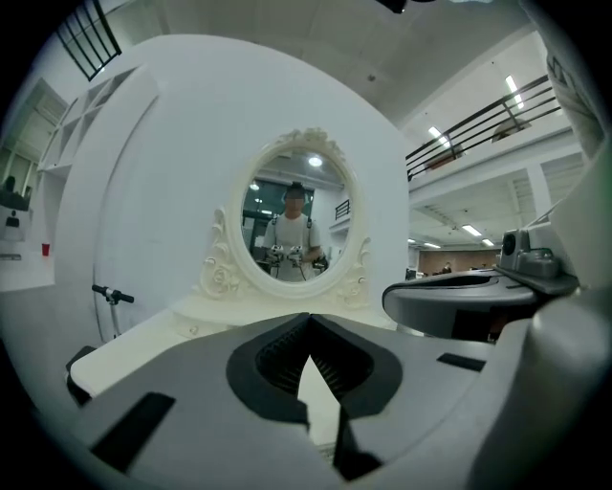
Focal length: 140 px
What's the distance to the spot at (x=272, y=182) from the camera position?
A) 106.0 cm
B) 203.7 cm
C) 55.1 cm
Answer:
C
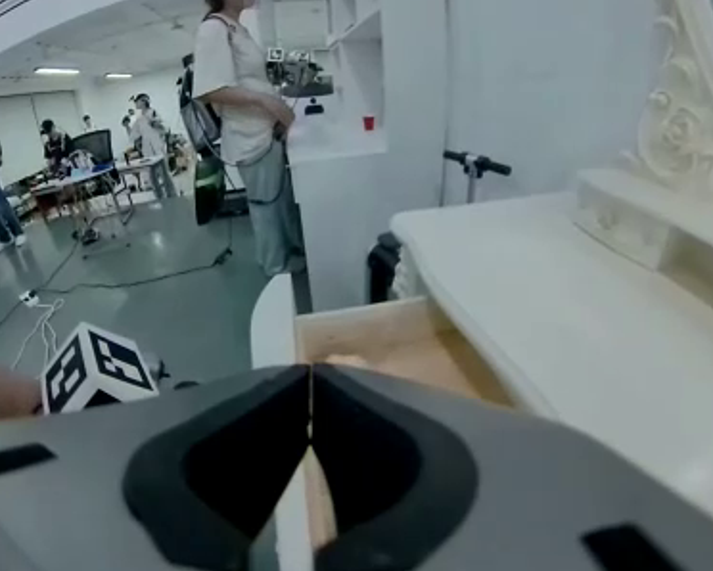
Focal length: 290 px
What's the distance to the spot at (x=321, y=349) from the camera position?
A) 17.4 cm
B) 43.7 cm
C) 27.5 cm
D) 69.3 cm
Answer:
B
